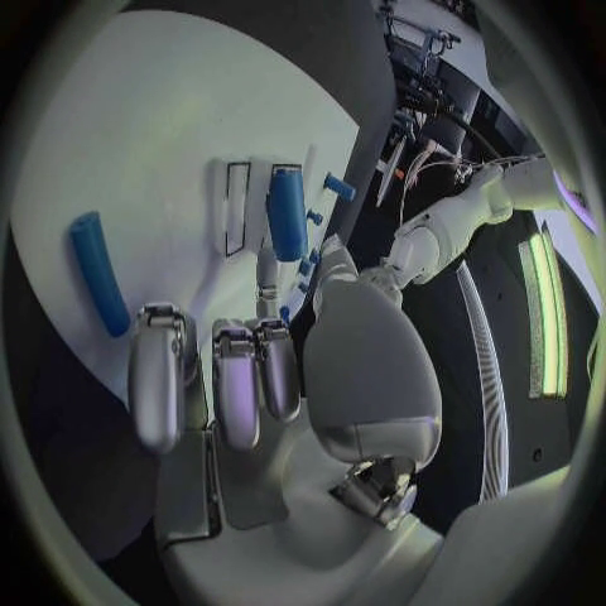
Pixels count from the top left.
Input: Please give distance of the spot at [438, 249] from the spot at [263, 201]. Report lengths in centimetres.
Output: approx 36.3 cm
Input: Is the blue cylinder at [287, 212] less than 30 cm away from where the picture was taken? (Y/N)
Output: Y.
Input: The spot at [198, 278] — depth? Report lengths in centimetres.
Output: That's 12.1 cm.
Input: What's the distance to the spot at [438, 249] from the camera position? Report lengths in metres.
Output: Somewhere near 0.281 m.
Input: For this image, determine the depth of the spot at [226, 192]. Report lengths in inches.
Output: It's roughly 3.7 in from the lens.
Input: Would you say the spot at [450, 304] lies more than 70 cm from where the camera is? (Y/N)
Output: Y.
